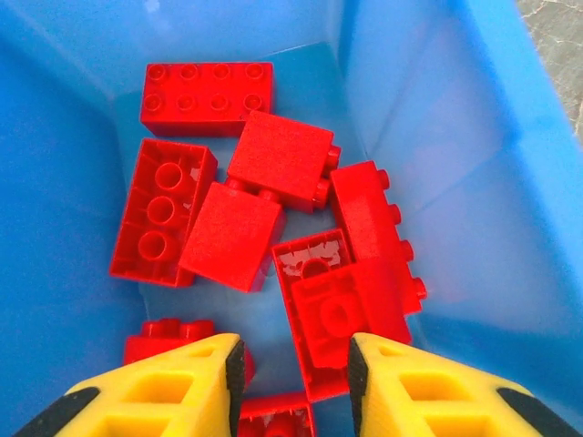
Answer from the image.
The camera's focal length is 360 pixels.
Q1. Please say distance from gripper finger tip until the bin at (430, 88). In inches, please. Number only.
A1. 3.2

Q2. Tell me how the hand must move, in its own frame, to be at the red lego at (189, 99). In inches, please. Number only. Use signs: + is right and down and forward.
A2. [-2.0, -1.9, +4.3]

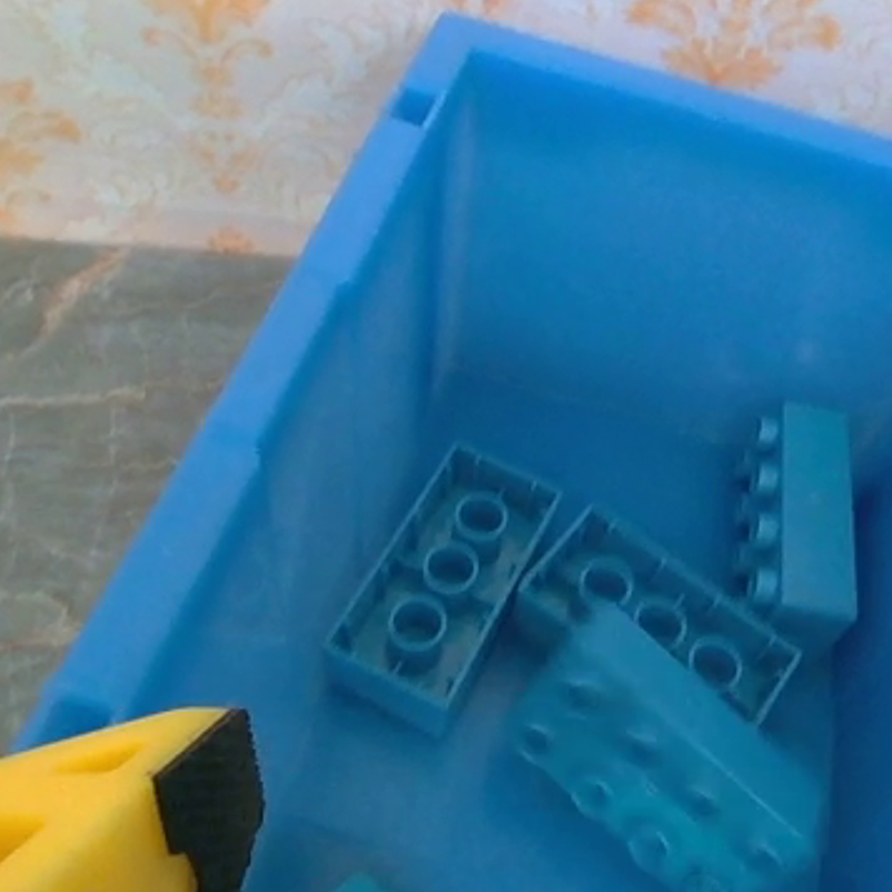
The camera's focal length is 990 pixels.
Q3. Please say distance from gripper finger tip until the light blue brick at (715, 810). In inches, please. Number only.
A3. 5.1

